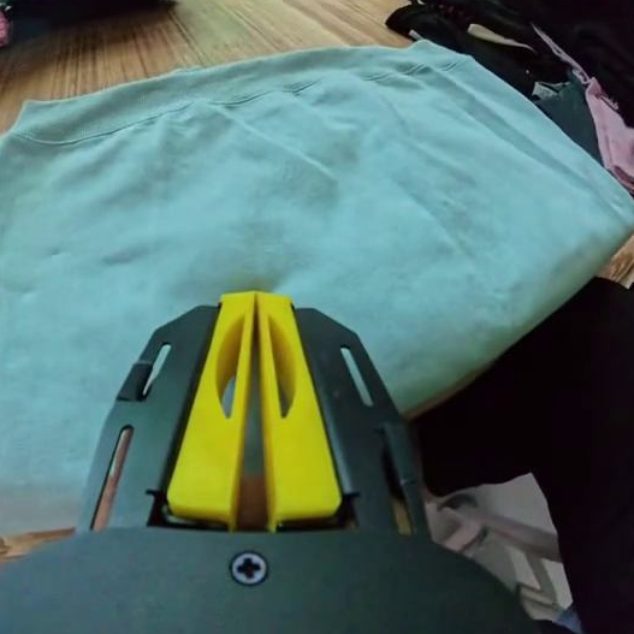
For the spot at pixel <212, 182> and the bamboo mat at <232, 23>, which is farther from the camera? bamboo mat at <232, 23>
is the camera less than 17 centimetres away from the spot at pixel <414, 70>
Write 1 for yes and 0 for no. 0
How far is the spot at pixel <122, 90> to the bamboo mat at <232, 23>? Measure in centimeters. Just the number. 30.4
